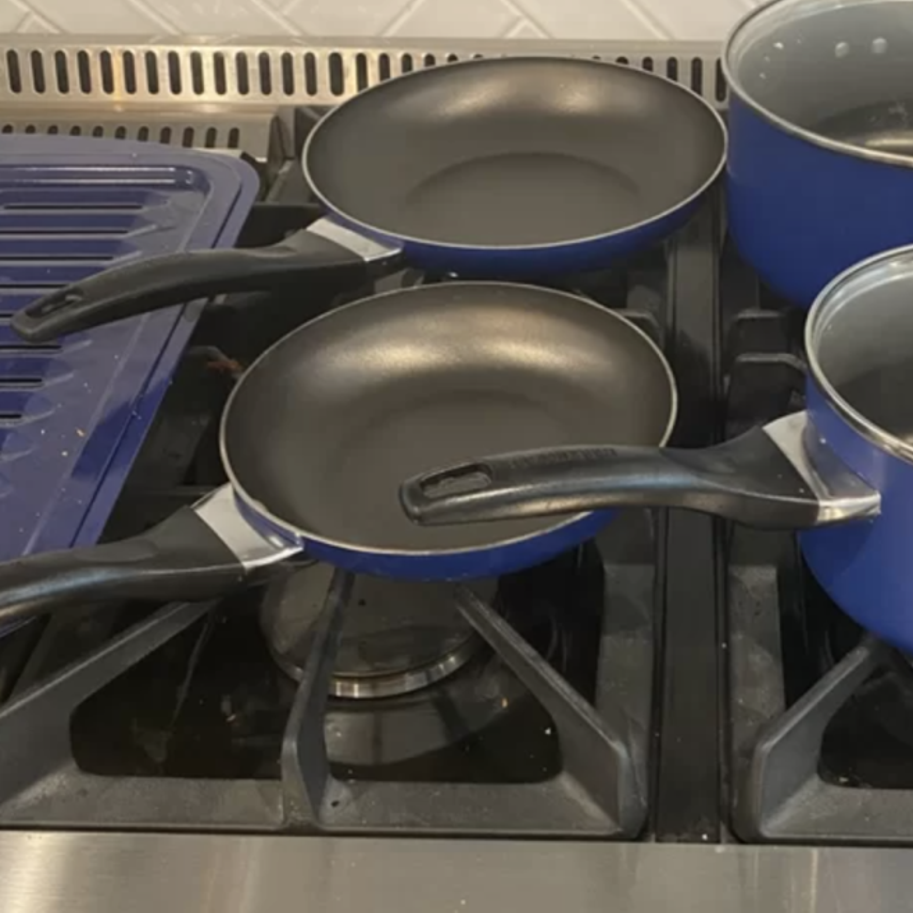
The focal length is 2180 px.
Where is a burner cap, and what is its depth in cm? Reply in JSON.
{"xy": [373, 630], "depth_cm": 96.4}
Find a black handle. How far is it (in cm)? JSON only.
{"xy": [633, 483], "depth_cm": 85.9}
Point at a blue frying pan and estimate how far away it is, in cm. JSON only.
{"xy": [455, 185], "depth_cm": 119.8}
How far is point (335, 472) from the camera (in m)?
1.005
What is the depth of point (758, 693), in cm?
91.9
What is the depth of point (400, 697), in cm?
94.4
